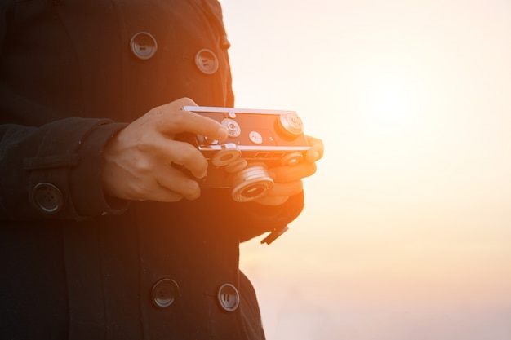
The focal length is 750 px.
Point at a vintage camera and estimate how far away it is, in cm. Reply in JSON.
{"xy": [248, 148], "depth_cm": 76.1}
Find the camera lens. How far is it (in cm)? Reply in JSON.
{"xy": [251, 183], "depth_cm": 76.0}
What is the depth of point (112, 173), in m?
0.697
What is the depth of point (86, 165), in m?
0.687
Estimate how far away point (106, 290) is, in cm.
72.4
